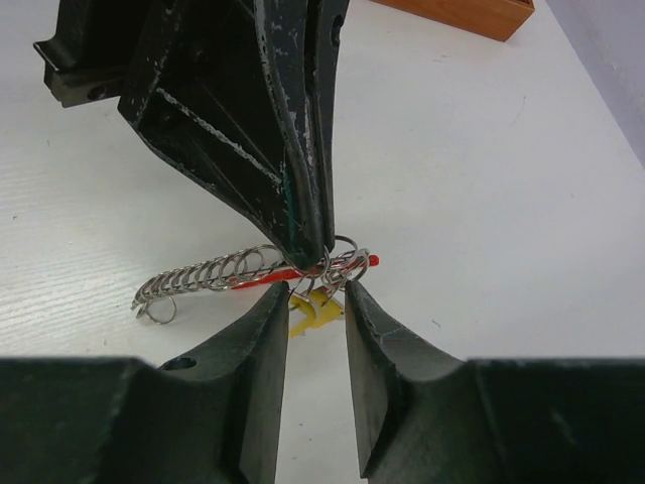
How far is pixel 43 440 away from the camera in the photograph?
0.099 feet

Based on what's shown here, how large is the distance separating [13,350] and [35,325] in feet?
0.055

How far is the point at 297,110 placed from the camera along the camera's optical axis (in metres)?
0.114

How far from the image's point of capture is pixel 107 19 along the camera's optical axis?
111 mm

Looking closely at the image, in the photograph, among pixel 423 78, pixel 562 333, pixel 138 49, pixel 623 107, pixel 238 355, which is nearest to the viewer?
pixel 238 355

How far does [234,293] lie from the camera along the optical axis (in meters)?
0.279

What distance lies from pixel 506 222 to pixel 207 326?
0.981 ft

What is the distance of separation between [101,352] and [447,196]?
0.311 meters

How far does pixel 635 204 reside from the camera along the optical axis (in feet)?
1.546

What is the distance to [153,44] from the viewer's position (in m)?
0.108

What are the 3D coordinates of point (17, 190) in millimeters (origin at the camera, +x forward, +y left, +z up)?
(256, 200, 35)

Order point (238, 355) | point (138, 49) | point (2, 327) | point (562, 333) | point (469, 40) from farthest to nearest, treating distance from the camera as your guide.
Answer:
1. point (469, 40)
2. point (562, 333)
3. point (2, 327)
4. point (138, 49)
5. point (238, 355)

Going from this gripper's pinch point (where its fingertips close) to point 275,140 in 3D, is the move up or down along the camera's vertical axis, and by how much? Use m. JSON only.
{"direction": "up", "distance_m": 0.049}

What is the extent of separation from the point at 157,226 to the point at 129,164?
2.05 inches

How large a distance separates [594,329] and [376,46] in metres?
0.360

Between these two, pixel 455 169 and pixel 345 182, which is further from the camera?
pixel 455 169

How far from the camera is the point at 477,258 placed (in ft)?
1.186

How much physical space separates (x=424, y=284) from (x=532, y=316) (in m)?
0.115

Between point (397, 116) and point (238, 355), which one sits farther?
point (397, 116)

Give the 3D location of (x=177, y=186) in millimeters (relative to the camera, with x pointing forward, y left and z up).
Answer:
(292, 108, 43)

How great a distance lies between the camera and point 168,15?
102mm

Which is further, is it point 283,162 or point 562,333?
point 562,333

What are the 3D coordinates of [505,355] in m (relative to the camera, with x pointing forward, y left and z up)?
(0.336, -0.157, -0.096)

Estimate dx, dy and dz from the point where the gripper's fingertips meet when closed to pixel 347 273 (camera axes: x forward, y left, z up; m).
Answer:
(0.018, -0.012, 0.004)

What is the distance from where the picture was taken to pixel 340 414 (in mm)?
275

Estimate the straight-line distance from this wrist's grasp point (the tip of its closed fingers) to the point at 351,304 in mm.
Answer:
28

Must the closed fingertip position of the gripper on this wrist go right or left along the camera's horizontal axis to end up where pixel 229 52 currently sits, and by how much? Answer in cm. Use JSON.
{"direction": "left", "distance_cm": 2.6}
